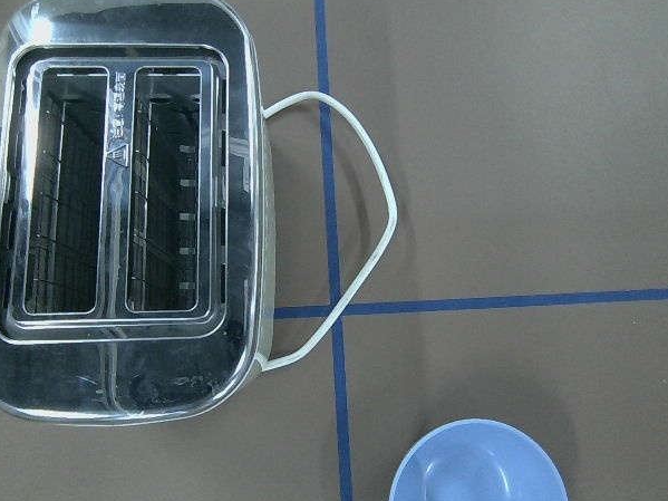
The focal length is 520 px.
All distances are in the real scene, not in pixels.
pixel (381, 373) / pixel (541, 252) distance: 18cm
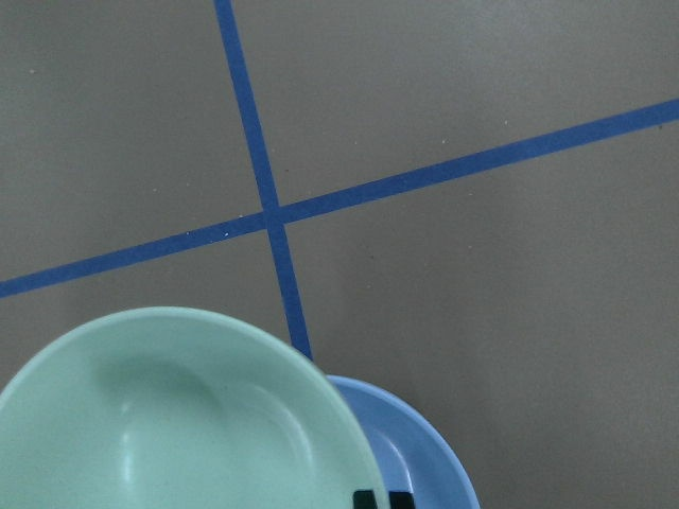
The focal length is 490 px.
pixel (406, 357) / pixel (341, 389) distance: 4cm
